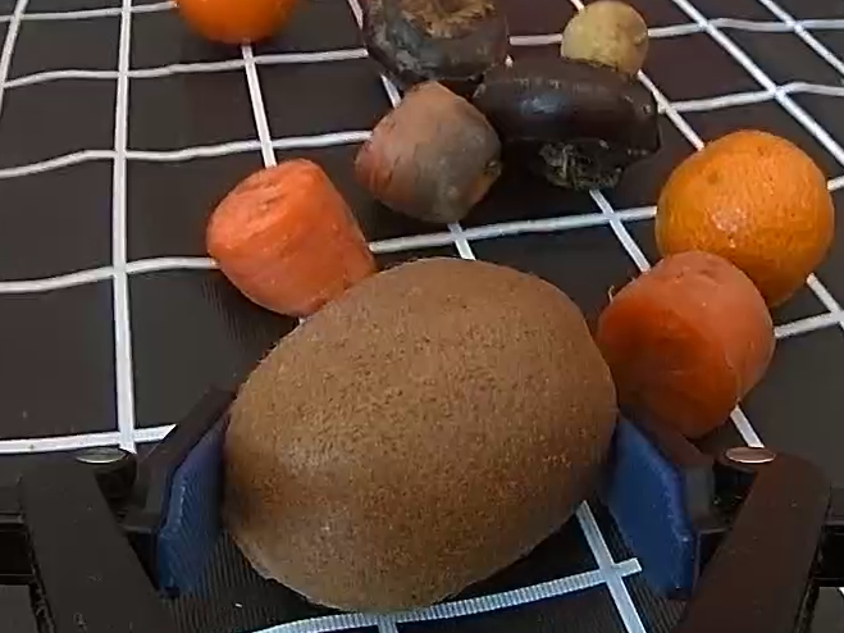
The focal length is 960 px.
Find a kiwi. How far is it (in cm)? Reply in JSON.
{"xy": [436, 419], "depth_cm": 12.0}
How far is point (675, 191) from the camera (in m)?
0.195
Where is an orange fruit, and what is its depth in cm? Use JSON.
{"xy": [748, 200], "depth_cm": 18.5}
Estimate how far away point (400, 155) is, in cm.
21.0
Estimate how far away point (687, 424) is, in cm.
16.7
